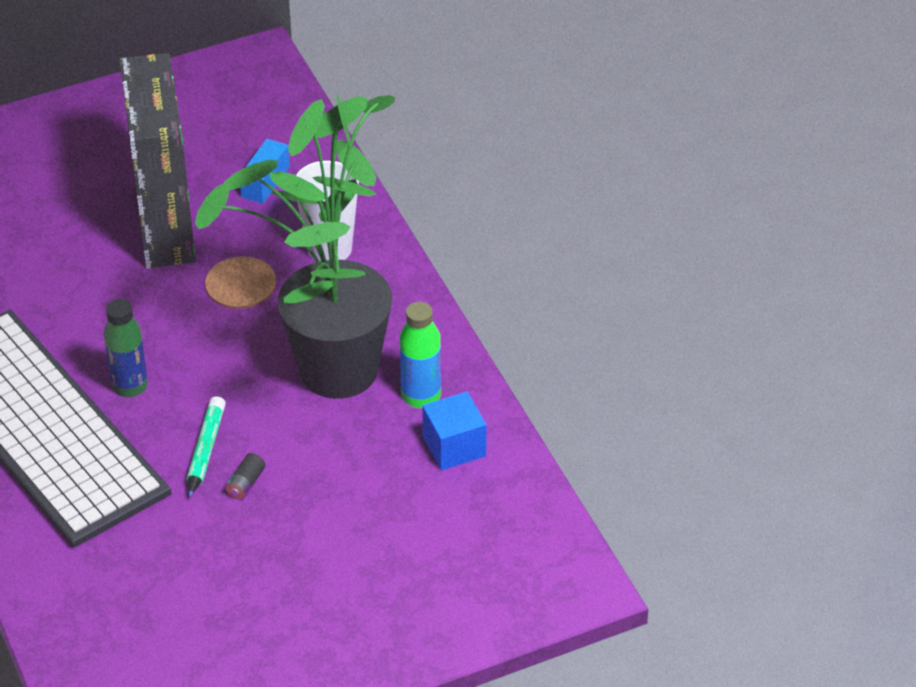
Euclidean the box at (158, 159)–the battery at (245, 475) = 41 cm
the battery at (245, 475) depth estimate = 291 cm
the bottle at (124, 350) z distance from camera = 297 cm
